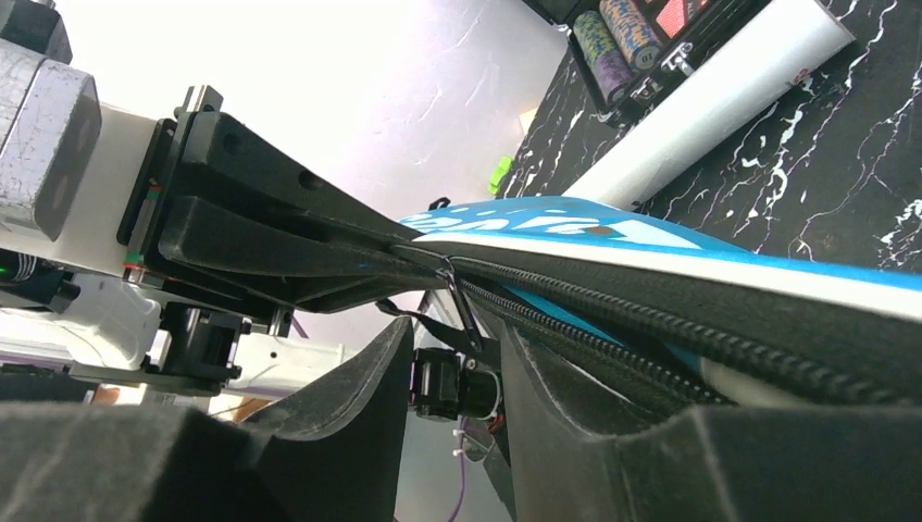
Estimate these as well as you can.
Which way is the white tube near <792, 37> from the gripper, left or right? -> The white tube near <792, 37> is positioned to the gripper's right.
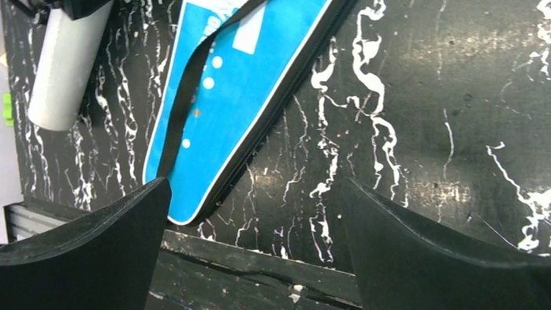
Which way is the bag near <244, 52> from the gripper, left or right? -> The bag near <244, 52> is positioned to the gripper's left.
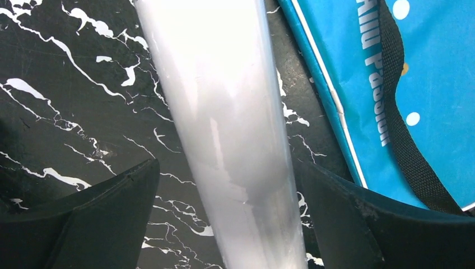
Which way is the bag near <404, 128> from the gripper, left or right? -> The bag near <404, 128> is positioned to the gripper's right.
